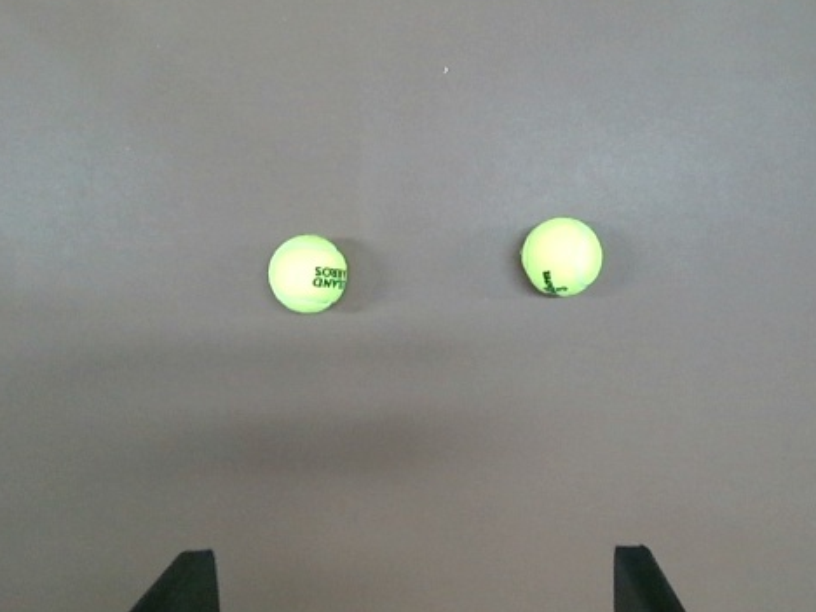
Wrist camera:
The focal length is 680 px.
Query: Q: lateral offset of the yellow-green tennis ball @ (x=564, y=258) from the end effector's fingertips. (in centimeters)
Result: Right by 10.0 cm.
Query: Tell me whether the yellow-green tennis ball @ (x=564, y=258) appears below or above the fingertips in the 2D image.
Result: Above.
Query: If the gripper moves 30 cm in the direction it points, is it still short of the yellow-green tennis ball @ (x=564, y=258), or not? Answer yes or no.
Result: Yes.
